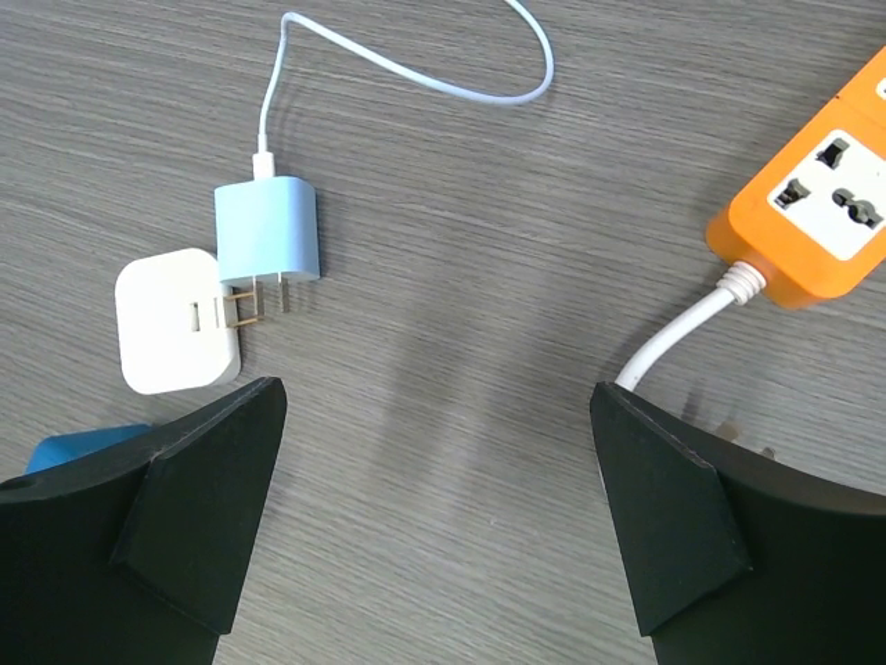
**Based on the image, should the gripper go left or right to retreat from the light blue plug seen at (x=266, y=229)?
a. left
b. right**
b

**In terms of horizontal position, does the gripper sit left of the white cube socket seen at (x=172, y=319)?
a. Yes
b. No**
b

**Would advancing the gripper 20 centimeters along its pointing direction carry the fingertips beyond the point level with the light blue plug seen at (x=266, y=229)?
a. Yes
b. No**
a

